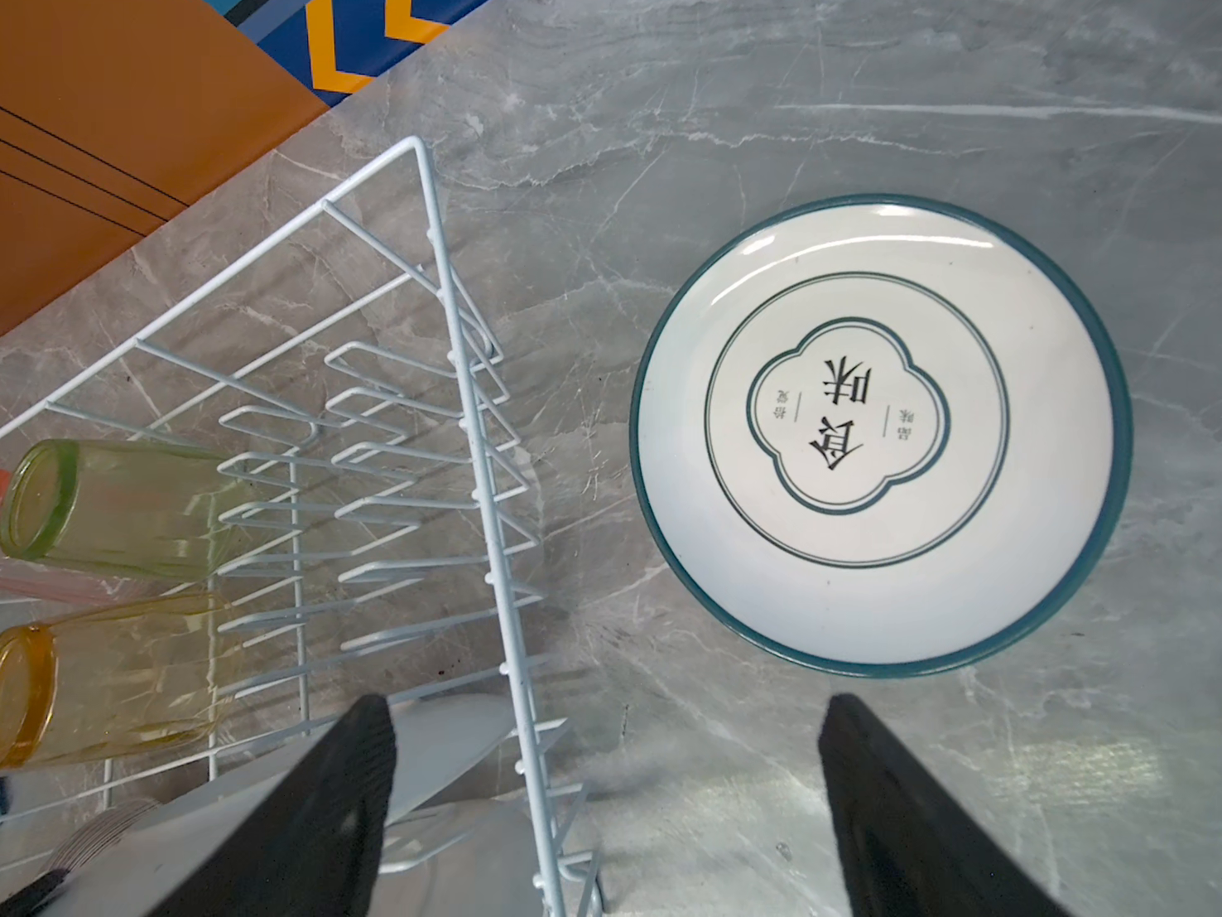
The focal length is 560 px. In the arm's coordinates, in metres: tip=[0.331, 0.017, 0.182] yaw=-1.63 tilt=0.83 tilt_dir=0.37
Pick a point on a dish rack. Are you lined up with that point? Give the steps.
Dish rack: at (372, 438)
Spot straight below the gripper: (759, 635)
Error right in the image ≈ -0.253 m
Error up in the image ≈ 0.103 m
Image right, in the arm's axes = (cos(yaw), sin(yaw)) = (cos(-1.63), sin(-1.63)) = (-0.059, -0.998)
Image up, in the arm's axes = (-sin(yaw), cos(yaw)) = (0.998, -0.059)
Move = error right · image right + error up · image up = -0.253 · (-0.059, -0.998) + 0.103 · (0.998, -0.059) = (0.118, 0.246) m
New position = tip + move = (0.331, 0.017) + (0.118, 0.246) = (0.449, 0.263) m
Length of the move = √(0.118² + 0.246²) = 0.273 m
Lined up (within 0.02 m)? 0.273 ≥ 0.02, so no
